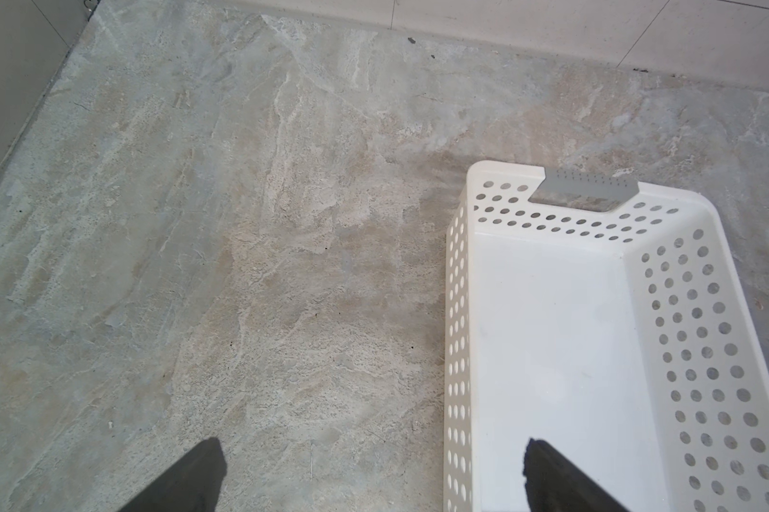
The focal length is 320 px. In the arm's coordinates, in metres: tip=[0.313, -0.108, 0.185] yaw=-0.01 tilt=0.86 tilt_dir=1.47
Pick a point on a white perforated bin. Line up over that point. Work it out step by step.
White perforated bin: pixel (603, 351)
Where the gripper would land: (349, 428)
Error right in the picture ≈ 0.233 m
Error up in the picture ≈ 0.057 m
Picture right, in the arm's axes = (cos(yaw), sin(yaw)) = (cos(-0.01), sin(-0.01)) = (1.000, -0.010)
Picture up, in the arm's axes = (-sin(yaw), cos(yaw)) = (0.010, 1.000)
Move = error right × picture right + error up × picture up = 0.233 × (1.000, -0.010) + 0.057 × (0.010, 1.000) = (0.234, 0.055) m
Target = tip + move = (0.313, -0.108) + (0.234, 0.055) = (0.547, -0.053) m
Distance to move = √(0.234² + 0.055²) = 0.240 m
Lined up already (within 0.02 m)? 0.240 ≥ 0.02, so no
